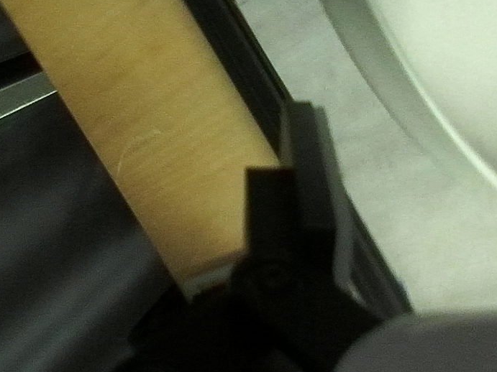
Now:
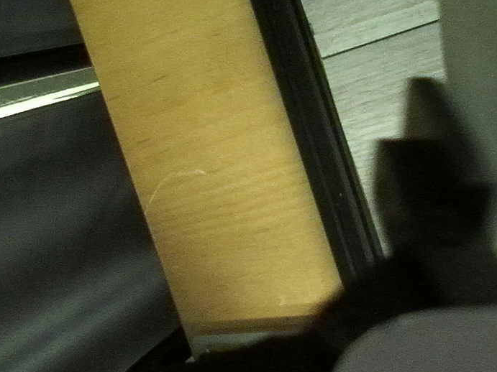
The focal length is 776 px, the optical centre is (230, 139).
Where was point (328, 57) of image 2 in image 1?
[241, 1]
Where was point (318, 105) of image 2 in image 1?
[242, 44]
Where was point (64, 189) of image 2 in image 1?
[40, 189]
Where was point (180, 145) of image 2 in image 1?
[133, 112]
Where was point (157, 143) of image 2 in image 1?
[111, 116]
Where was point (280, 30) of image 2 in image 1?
out of view
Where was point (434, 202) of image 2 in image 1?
on the gripper
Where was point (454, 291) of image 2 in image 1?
on the gripper
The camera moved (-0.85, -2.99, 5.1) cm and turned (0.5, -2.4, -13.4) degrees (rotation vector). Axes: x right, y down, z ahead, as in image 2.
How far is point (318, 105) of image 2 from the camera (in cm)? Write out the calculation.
In image 1: (242, 44)
Lens distortion: small
Without the rotation = (242, 44) rotated by (-0.5, 2.4, 13.4) degrees = (295, 60)
Parallax in y = 60 − 105 = -45 px
Pixels from centre = 60 − 139 = -79 px
Depth = (focal length × move down − pixels from centre × move ahead) / parallax = (776 × (-2.99) − (-79) × 5.1) / (-45) = (-2320.24 − (-402.9)) / (-45) = -1917.34 / (-45) = 42.6 cm
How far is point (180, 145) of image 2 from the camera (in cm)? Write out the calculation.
In image 1: (133, 112)
Lens distortion: small
Without the rotation = (133, 112) rotated by (-0.5, 2.4, 13.4) degrees = (174, 101)
Parallax in y = 101 − 145 = -44 px
Pixels from centre = 101 − 139 = -38 px
Depth = (focal length × move down − pixels from centre × move ahead) / parallax = (776 × (-2.99) − (-38) × 5.1) / (-44) = (-2320.24 − (-193.8)) / (-44) = -2126.44 / (-44) = 48.3 cm
